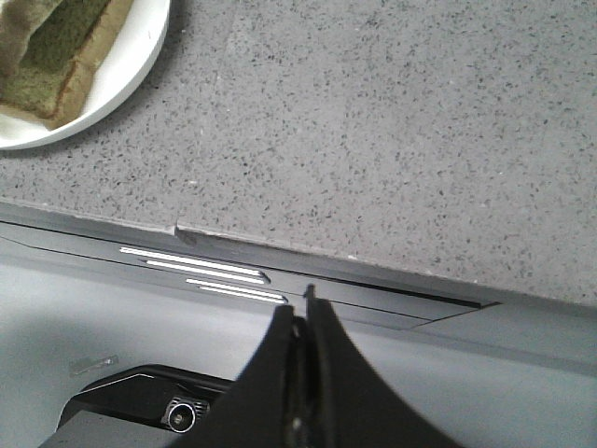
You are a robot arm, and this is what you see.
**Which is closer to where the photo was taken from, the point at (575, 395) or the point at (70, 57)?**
The point at (70, 57)

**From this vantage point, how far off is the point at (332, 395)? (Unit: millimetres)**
74 millimetres

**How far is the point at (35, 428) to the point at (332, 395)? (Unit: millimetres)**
1265 millimetres

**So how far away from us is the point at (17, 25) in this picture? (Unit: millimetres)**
222 millimetres

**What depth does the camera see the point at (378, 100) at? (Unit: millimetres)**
263 millimetres

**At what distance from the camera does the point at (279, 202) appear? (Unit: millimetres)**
250 millimetres

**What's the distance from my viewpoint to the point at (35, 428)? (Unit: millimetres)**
1076 millimetres

